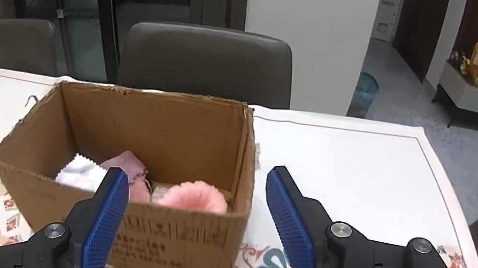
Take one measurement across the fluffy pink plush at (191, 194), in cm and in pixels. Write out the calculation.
True span ≈ 6.2 cm
Edge pixels: (166, 191), (224, 198)
Span in pixels = √((224 − 166)² + (198 − 191)²) = 58 px
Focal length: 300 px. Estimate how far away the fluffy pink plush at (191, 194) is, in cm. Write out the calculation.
Depth = focal length × true span ÷ span in pixels = 300 × 6.2 ÷ 58 = 32.1 cm
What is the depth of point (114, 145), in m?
0.38
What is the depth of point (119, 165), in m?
0.35
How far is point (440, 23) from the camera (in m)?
1.90
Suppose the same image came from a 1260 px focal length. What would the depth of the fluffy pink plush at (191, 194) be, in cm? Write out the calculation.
Depth = focal length × true span ÷ span in pixels = 1260 × 6.2 ÷ 58 = 134.7 cm
